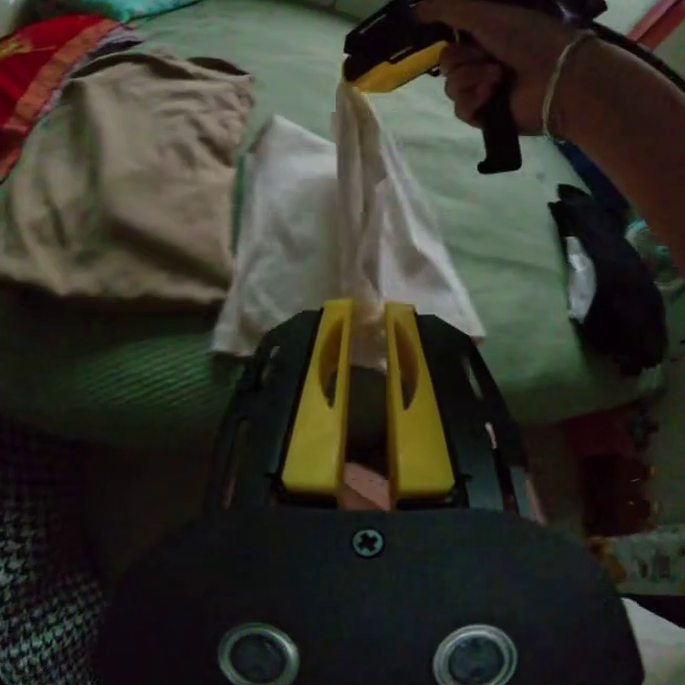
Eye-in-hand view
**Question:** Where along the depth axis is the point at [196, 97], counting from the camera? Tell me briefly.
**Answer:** I'd say 26.5cm.

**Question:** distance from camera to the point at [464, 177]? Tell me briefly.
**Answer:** It's 50.8cm away.

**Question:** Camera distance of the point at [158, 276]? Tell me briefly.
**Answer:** 23.8cm.

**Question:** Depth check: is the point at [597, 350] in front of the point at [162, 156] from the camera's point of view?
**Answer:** No

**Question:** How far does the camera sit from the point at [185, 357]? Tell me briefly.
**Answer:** Close to 26.0cm.

